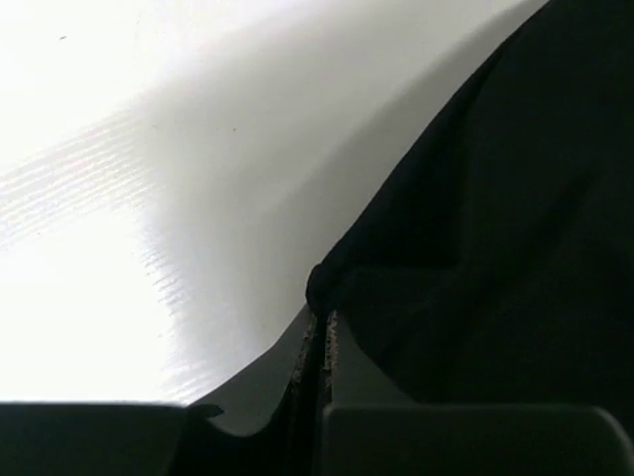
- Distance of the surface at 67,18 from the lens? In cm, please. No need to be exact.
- about 24 cm
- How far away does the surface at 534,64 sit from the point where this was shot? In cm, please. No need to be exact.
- about 28 cm
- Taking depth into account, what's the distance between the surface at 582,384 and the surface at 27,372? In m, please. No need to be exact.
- about 0.30 m
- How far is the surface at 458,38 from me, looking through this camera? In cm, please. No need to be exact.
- about 28 cm
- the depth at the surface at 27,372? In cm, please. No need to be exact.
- about 25 cm
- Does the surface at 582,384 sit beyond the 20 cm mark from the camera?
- yep
